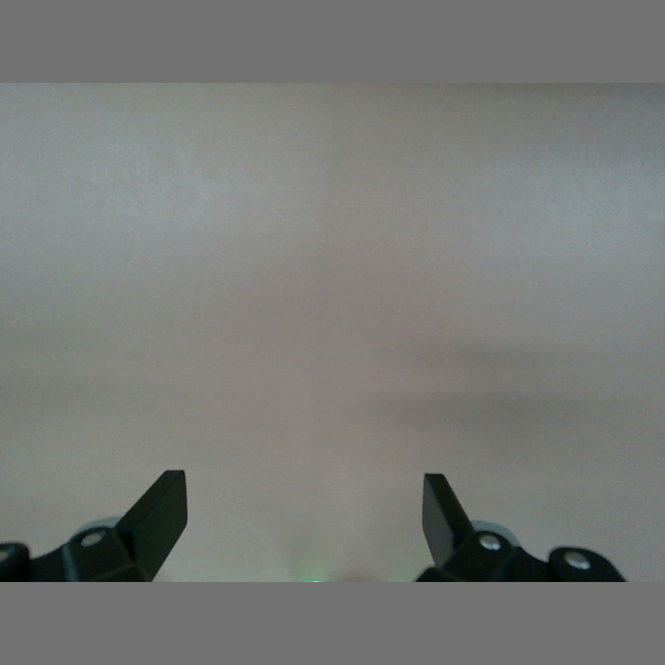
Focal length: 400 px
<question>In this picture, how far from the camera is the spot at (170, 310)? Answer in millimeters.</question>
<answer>Approximately 585 mm.</answer>
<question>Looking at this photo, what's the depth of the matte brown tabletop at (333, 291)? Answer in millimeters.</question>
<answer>Approximately 577 mm.</answer>
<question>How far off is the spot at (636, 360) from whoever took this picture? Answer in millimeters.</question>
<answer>Approximately 591 mm.</answer>
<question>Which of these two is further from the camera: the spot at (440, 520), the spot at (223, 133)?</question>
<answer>The spot at (223, 133).</answer>
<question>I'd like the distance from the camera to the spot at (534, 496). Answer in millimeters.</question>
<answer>Approximately 632 mm.</answer>
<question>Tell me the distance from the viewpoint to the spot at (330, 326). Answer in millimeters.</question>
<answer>Approximately 587 mm.</answer>
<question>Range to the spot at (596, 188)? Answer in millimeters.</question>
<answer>Approximately 547 mm.</answer>
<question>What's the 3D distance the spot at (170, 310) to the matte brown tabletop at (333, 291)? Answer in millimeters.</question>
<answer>Approximately 238 mm.</answer>
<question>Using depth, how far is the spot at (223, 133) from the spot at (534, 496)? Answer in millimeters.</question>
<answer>Approximately 709 mm.</answer>
